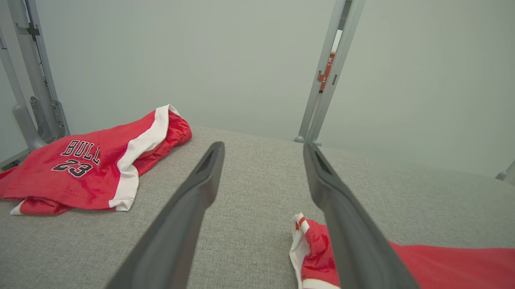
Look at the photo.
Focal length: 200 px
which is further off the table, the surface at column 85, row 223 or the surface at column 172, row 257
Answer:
the surface at column 172, row 257
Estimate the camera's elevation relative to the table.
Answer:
21.7 cm
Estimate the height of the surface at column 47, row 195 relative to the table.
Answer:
1.9 cm
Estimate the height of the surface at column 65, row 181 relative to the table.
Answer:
2.2 cm
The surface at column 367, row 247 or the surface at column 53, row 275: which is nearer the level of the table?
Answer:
the surface at column 53, row 275
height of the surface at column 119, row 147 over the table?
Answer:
3.8 cm
